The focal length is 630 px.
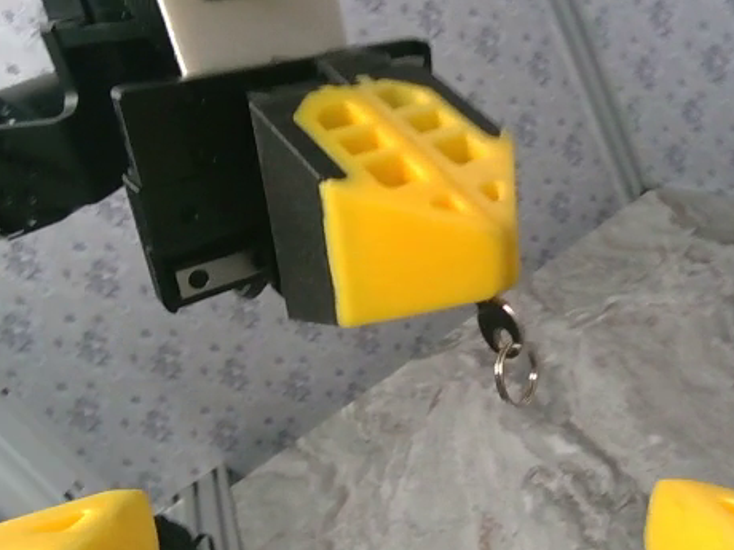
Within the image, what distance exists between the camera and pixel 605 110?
0.892 metres

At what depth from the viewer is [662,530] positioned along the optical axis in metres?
0.088

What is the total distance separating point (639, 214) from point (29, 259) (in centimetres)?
77.3

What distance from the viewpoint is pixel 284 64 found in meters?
0.168

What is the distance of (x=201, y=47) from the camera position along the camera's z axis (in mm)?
166

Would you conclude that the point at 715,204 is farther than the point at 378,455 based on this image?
Yes

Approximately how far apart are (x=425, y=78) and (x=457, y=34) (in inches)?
28.46

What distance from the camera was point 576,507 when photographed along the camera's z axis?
0.485m

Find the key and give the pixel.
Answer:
(497, 324)

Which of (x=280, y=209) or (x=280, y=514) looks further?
(x=280, y=514)

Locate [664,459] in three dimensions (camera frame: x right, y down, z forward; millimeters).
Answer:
(235, 146, 478)

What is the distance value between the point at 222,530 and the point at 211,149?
647mm

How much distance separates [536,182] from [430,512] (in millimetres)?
527

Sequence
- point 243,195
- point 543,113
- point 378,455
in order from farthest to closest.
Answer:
point 543,113 > point 378,455 > point 243,195

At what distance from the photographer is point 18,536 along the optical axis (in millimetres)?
77

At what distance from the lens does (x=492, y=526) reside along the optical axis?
1.683 ft

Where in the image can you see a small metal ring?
(517,372)

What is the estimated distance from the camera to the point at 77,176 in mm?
247

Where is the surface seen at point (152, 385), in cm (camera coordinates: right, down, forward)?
(-27.2, 14.0, 80.1)
